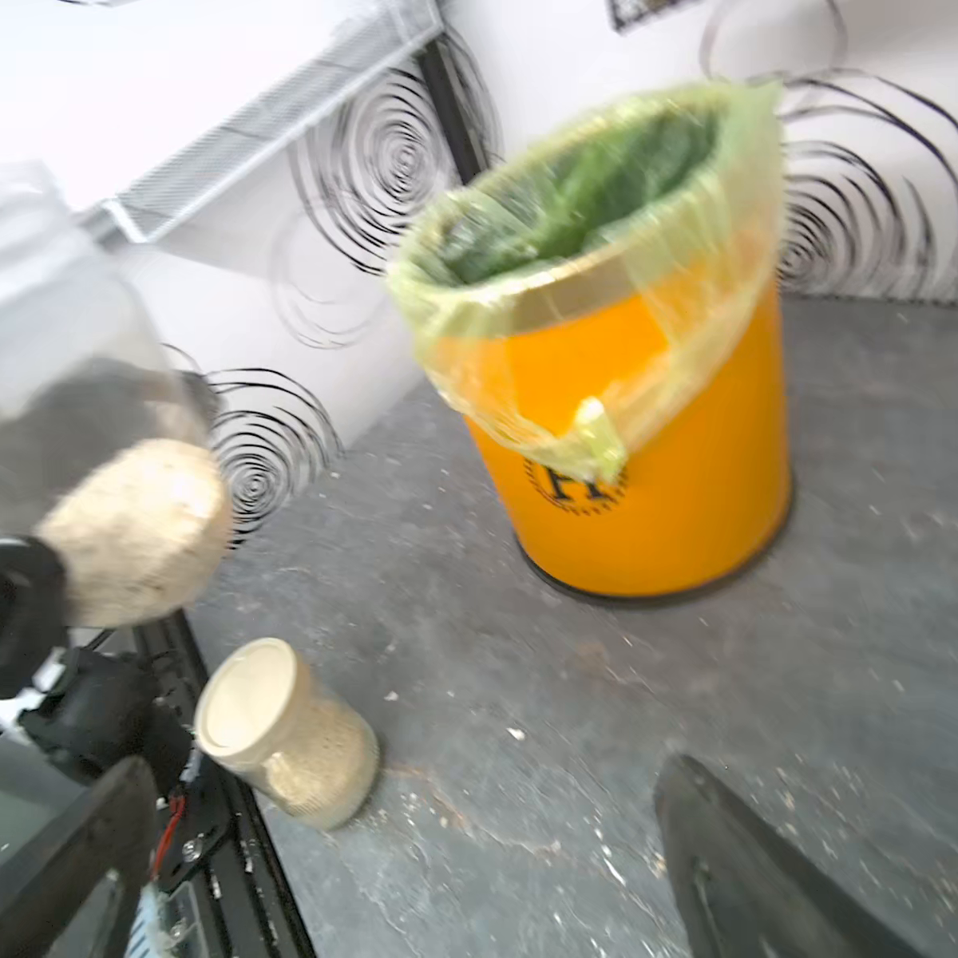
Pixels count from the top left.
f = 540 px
Measured sideways from the fingers, the position of the jar at pixel (278, 730) is 8.4 cm left.
In the gripper's forward direction, the gap from the tips to the jar at pixel (278, 730) measures 17.2 cm.
In camera coordinates, the lid at pixel (251, 690) has a depth of 36.2 cm.
